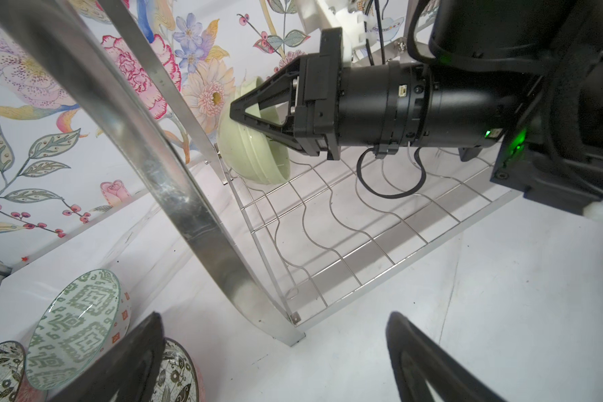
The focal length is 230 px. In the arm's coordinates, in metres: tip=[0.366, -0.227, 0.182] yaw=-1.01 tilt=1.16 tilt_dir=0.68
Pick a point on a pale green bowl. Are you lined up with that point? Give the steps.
Pale green bowl: at (257, 156)
Spot straight below the gripper: (322, 364)
Gap right in the image ~ -0.030 m
Gap up in the image ~ 0.158 m
Image right, in the arm's axes = (cos(yaw), sin(yaw)) = (cos(-1.01), sin(-1.01)) = (0.532, -0.847)
Image up, in the arm's axes = (-sin(yaw), cos(yaw)) = (0.847, 0.532)
Move = gap right * image right + gap up * image up = -0.030 * (0.532, -0.847) + 0.158 * (0.847, 0.532) = (0.118, 0.109) m
Goal = tip + move = (0.366, -0.227) + (0.118, 0.109) = (0.484, -0.118) m
Length of the move = sqrt(0.118**2 + 0.109**2) = 0.161 m
Lined up (within 0.02 m)? 0.161 >= 0.02, so no
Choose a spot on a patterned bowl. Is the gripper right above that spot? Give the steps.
Patterned bowl: at (83, 323)
Spot straight below the gripper: (322, 364)
Gap right in the image ~ -0.314 m
Gap up in the image ~ 0.053 m
Image right, in the arm's axes = (cos(yaw), sin(yaw)) = (cos(-1.01), sin(-1.01)) = (0.532, -0.847)
Image up, in the arm's axes = (-sin(yaw), cos(yaw)) = (0.847, 0.532)
Move = gap right * image right + gap up * image up = -0.314 * (0.532, -0.847) + 0.053 * (0.847, 0.532) = (-0.122, 0.294) m
Goal = tip + move = (0.366, -0.227) + (-0.122, 0.294) = (0.244, 0.067) m
Length of the move = sqrt((-0.122)**2 + 0.294**2) = 0.318 m
Lined up (within 0.02 m)? 0.318 >= 0.02, so no
